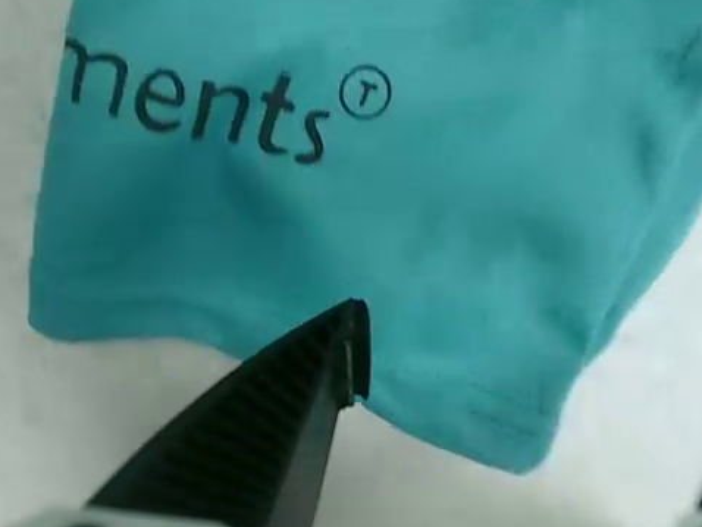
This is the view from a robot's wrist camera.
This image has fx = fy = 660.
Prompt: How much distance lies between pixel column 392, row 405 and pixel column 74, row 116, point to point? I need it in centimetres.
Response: 12.1

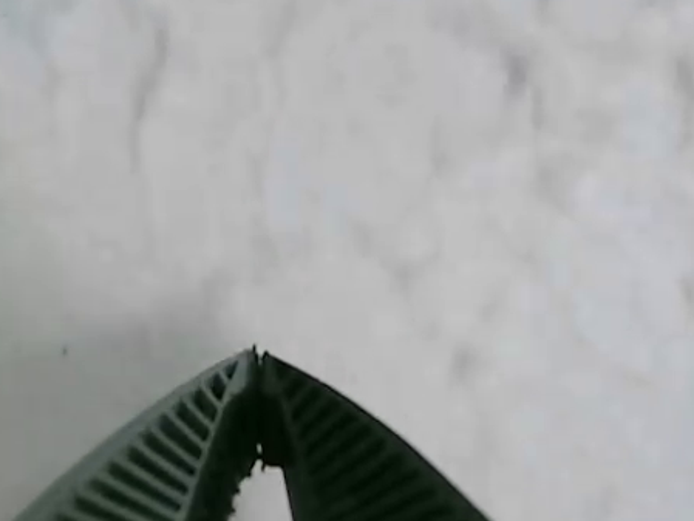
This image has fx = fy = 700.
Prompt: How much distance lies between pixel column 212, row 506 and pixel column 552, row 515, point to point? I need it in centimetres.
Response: 7.3

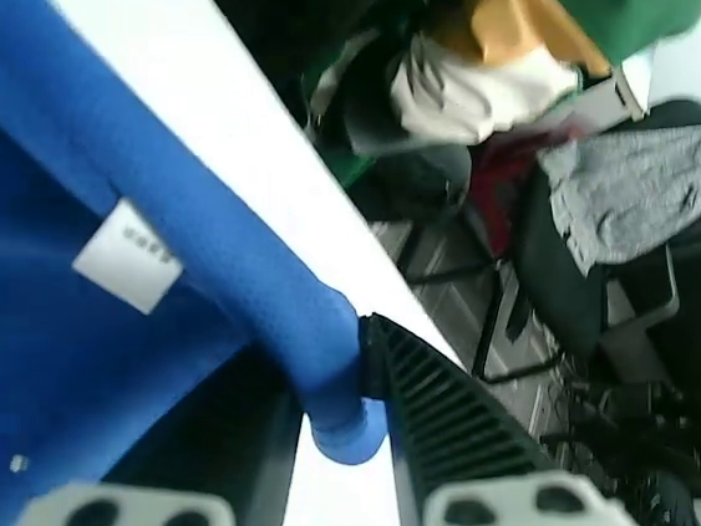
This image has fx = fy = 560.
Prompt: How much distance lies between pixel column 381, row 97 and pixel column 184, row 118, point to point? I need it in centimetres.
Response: 34.7

